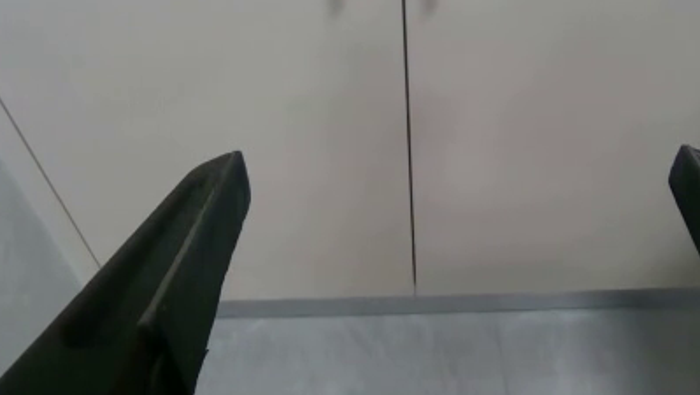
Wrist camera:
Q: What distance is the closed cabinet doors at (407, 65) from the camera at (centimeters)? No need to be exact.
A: I'd say 56 cm.
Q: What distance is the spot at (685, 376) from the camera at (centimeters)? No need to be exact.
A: I'd say 80 cm.
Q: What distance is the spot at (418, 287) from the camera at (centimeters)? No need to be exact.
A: I'd say 80 cm.
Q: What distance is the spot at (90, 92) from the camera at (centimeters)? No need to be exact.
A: I'd say 59 cm.
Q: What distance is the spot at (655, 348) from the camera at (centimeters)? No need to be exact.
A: I'd say 83 cm.
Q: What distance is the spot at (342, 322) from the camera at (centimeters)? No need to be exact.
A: I'd say 93 cm.
